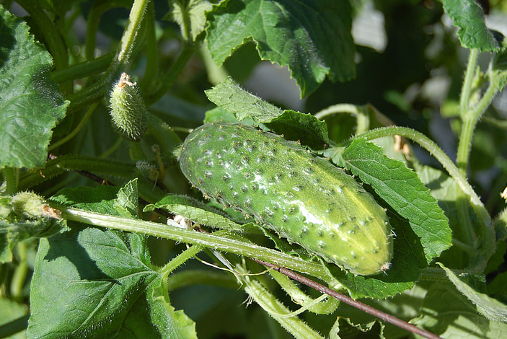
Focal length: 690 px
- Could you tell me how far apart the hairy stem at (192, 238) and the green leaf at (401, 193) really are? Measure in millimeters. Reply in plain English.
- The segment joining the hairy stem at (192, 238) and the green leaf at (401, 193) has a length of 95 mm.
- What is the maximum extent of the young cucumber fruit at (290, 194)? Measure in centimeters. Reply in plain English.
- The longest measurement of the young cucumber fruit at (290, 194) is around 10.2 cm.
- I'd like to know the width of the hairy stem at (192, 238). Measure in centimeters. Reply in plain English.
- Width-wise, the hairy stem at (192, 238) comes in at 0.5 cm.
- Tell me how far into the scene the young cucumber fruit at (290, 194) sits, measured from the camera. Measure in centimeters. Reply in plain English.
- Looking through the camera, the young cucumber fruit at (290, 194) is about 29.6 cm away.
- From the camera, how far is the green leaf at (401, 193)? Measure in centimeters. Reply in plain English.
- The green leaf at (401, 193) sits 30.8 cm from the camera.
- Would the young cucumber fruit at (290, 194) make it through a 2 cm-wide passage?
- No
